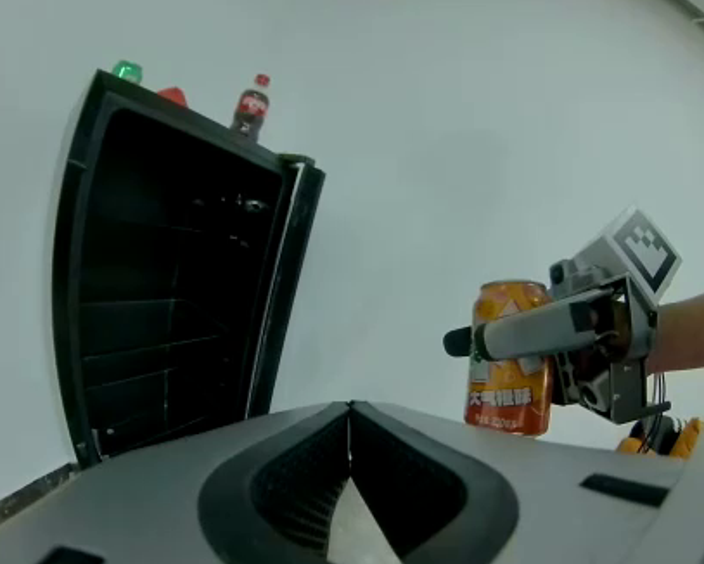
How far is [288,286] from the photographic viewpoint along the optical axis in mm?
532

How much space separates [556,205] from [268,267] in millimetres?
810

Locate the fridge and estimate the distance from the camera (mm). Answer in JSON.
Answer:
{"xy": [172, 284], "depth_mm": 633}

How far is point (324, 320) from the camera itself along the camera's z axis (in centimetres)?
90.5

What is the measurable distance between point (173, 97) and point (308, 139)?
0.57 meters

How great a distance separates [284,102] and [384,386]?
111.9 cm

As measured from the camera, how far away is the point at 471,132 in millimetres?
690

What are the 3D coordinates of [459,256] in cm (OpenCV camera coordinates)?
(32.1, -7.4, 74.5)

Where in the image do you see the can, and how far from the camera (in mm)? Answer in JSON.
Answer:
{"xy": [507, 358], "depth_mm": 145}

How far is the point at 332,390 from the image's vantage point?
0.92 m

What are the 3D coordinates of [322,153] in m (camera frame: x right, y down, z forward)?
(-0.103, -0.451, 0.846)

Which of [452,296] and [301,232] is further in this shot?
[452,296]

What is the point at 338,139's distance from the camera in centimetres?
82.4

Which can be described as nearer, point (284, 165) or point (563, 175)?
point (284, 165)

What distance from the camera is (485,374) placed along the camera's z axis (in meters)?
0.17

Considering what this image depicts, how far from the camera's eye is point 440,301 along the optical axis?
77.6 centimetres

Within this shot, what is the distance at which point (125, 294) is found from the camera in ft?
1.70

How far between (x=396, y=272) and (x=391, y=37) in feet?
2.81

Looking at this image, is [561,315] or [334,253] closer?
[561,315]
